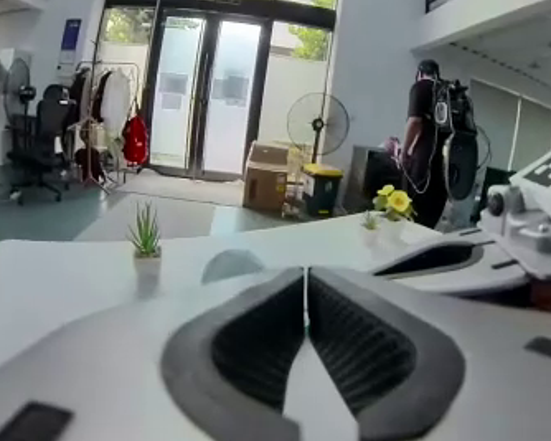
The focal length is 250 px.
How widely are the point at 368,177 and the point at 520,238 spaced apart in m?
2.633

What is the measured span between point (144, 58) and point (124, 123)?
3.253 feet

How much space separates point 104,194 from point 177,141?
119.1cm

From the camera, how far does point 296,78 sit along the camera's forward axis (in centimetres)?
298.0

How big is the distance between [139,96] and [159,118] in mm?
406

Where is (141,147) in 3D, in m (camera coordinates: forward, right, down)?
(2.887, -1.721, -0.831)

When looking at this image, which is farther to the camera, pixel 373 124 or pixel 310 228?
pixel 373 124

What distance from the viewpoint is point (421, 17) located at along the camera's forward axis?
2332mm

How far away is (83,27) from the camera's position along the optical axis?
2.241 metres

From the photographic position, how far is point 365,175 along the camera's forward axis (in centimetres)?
254.8

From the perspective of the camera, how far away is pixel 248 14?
8.328 feet

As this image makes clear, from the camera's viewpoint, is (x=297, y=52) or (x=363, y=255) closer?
(x=363, y=255)

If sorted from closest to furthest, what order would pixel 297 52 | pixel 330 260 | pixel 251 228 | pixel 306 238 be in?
1. pixel 330 260
2. pixel 306 238
3. pixel 251 228
4. pixel 297 52

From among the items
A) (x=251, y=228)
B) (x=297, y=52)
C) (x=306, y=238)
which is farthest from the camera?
(x=297, y=52)

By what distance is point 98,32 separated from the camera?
247.1cm

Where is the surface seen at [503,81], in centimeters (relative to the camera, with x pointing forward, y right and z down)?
(271.7, 390.3, -208.9)

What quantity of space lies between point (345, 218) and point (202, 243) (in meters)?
0.476

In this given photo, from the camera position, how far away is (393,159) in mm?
2491

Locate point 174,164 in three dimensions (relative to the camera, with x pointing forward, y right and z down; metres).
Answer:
(3.365, -1.447, -0.736)

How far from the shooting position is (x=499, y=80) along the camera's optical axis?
8.890ft

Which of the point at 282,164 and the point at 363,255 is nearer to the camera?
the point at 363,255

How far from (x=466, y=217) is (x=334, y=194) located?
2.156 m

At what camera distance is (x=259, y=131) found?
10.691 ft
